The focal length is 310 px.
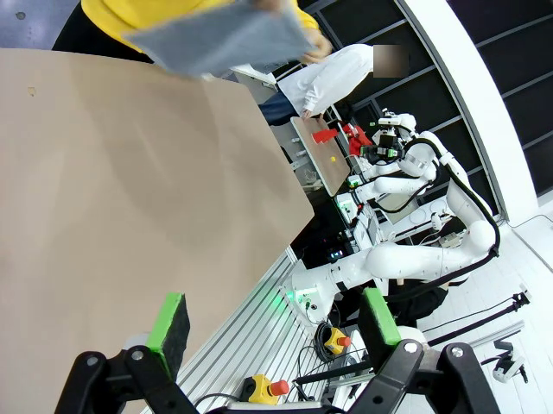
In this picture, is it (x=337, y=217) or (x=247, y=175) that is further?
(x=337, y=217)

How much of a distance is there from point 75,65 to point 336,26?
3.183m

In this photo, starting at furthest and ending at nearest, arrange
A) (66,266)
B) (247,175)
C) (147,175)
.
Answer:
(247,175)
(147,175)
(66,266)

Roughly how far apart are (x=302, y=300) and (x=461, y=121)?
9.459 feet

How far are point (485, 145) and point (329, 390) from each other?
2.942 meters

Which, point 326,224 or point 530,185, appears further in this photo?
point 530,185

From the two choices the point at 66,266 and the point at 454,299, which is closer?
the point at 66,266

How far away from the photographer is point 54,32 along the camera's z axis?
1402mm

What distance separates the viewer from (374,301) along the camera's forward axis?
5.09 inches

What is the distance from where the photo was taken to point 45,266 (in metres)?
0.306

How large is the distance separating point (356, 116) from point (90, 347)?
130.21 inches

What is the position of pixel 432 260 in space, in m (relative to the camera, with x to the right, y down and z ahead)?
(0.478, 0.146, 0.868)

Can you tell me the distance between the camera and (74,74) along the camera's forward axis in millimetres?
446

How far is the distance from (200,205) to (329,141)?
7.175 feet

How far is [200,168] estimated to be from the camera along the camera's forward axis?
0.685 meters

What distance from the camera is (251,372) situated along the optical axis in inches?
29.09

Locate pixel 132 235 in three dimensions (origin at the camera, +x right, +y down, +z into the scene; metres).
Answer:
(-0.220, 0.037, 0.451)

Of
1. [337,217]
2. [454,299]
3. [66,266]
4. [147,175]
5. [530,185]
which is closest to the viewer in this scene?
[66,266]

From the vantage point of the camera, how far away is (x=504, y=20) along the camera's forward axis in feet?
7.301

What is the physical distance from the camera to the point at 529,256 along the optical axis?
2.203 m

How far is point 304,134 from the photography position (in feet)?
6.904

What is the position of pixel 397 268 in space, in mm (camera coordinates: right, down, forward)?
(378, 175, 916)

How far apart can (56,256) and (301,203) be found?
918 mm
